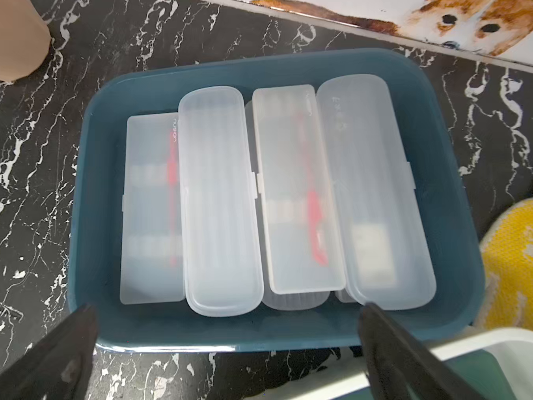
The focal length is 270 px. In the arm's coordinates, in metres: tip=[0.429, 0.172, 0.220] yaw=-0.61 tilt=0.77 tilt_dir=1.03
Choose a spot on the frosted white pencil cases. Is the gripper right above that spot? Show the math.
Frosted white pencil cases: at (221, 205)
Going straight down, the gripper lands at: (241, 279)
Gap right in the picture ≈ -0.020 m
Gap up in the picture ≈ 0.065 m
Picture right, in the arm's axes = (cos(yaw), sin(yaw)) = (cos(-0.61), sin(-0.61)) = (0.820, -0.573)
Picture up, in the arm's axes = (-sin(yaw), cos(yaw)) = (0.573, 0.820)
Move = gap right × picture right + gap up × picture up = -0.020 × (0.820, -0.573) + 0.065 × (0.573, 0.820) = (0.021, 0.065) m
Target = tip + move = (0.429, 0.172) + (0.021, 0.065) = (0.450, 0.237) m
Distance to move = √(0.021² + 0.065²) = 0.068 m
Lined up (within 0.02 m)? 0.068 ≥ 0.02, so no
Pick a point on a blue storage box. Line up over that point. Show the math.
Blue storage box: at (90, 172)
Going straight down, the gripper lands at: (241, 279)
Gap right in the picture ≈ -0.151 m
Gap up in the picture ≈ 0.094 m
Picture right, in the arm's axes = (cos(yaw), sin(yaw)) = (cos(-0.61), sin(-0.61)) = (0.820, -0.573)
Picture up, in the arm's axes = (-sin(yaw), cos(yaw)) = (0.573, 0.820)
Move = gap right × picture right + gap up × picture up = -0.151 × (0.820, -0.573) + 0.094 × (0.573, 0.820) = (-0.070, 0.164) m
Target = tip + move = (0.429, 0.172) + (-0.070, 0.164) = (0.359, 0.336) m
Distance to move = √((-0.070)² + 0.164²) = 0.178 m
Lined up already (within 0.02 m)? 0.178 ≥ 0.02, so no
